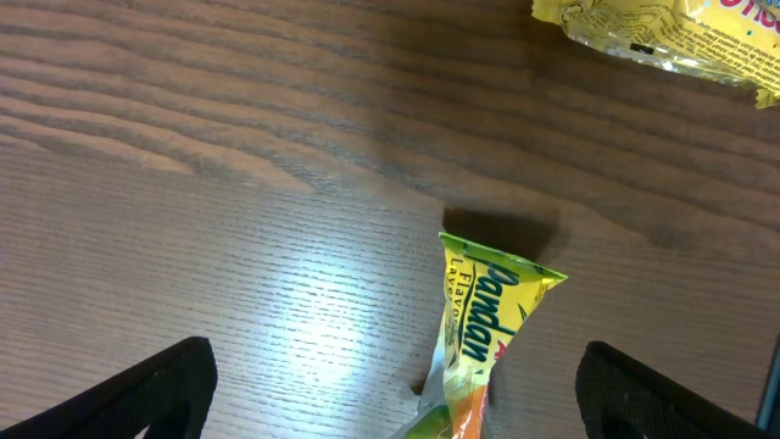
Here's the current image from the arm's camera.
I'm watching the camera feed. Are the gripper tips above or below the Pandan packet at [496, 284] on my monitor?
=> Below.
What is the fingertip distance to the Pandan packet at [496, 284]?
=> 3.3in.
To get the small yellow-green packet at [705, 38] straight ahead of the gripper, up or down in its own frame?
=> Up.
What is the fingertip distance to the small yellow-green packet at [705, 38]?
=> 6.5in.
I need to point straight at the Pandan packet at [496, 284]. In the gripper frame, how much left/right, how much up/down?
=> 1.7in right / 1.0in down.
